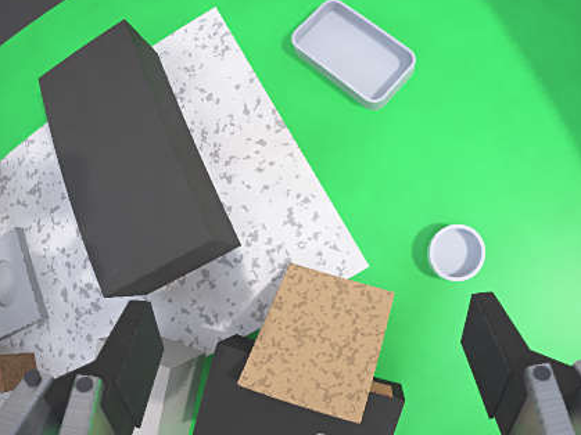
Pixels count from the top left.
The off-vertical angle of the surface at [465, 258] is 90°.
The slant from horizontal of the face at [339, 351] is 36°.
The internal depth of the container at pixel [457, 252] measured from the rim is 13 millimetres.
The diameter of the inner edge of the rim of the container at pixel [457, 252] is 33 millimetres.
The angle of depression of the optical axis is 78°.
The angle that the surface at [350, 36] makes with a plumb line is 90°.
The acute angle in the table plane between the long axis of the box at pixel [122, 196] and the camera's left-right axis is 63°.
